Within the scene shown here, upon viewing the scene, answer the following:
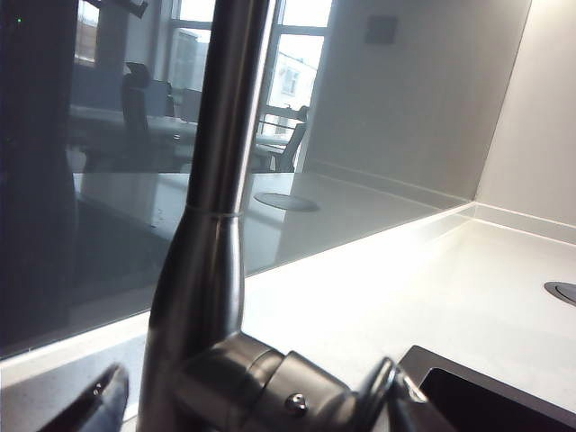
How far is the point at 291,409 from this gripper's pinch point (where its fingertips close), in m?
0.060

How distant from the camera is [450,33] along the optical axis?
62.3 centimetres

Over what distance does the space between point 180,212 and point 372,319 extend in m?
0.264

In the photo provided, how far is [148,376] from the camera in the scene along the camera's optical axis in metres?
0.182

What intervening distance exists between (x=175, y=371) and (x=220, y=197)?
2.98 inches

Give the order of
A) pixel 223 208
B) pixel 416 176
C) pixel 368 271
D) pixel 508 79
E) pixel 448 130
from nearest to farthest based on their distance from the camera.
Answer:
1. pixel 223 208
2. pixel 368 271
3. pixel 416 176
4. pixel 448 130
5. pixel 508 79

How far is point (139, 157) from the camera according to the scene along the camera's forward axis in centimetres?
23.2

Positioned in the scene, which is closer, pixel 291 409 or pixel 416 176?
pixel 291 409

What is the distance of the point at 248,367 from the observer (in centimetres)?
16.2

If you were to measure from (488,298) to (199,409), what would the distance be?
0.523 m

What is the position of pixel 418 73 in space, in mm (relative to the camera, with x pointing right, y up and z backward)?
(166, 196, -557)

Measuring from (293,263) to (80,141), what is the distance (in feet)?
0.808

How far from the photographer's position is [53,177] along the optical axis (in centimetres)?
19.5

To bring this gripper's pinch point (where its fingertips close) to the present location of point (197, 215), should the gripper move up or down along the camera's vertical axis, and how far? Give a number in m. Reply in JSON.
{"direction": "up", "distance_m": 0.039}

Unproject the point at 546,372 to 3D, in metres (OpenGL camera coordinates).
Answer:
(0.244, -0.151, -0.399)

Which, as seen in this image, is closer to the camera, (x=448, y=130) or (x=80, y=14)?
(x=80, y=14)

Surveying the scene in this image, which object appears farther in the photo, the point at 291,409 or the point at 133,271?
the point at 133,271

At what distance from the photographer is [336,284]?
1.562ft

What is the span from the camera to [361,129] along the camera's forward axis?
46.2cm

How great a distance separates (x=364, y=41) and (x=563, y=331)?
42.6 centimetres

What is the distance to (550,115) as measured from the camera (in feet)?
3.575

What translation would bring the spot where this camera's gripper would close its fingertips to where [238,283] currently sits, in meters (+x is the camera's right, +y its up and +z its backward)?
(-0.016, 0.009, -0.085)

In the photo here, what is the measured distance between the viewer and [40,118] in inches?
7.19

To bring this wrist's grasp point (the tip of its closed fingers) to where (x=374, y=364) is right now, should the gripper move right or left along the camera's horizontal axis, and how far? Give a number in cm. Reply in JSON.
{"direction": "right", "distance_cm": 7.4}

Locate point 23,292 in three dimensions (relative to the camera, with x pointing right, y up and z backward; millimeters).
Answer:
(-131, -36, -198)

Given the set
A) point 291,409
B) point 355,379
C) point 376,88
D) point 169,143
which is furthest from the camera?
point 376,88

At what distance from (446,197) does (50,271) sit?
0.829 meters
